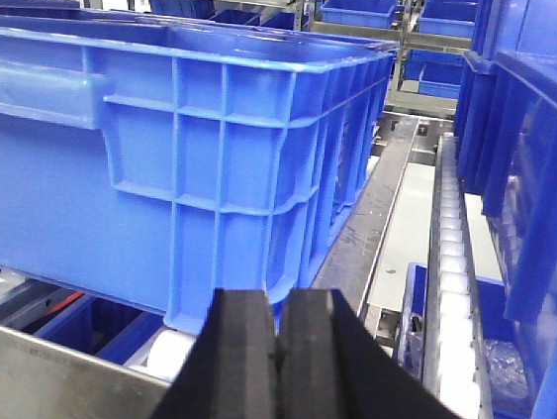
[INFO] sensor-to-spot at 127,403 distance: 25 cm
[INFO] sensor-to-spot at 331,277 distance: 38 cm
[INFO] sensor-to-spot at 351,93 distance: 37 cm
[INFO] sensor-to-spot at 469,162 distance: 62 cm
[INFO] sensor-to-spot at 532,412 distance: 25 cm
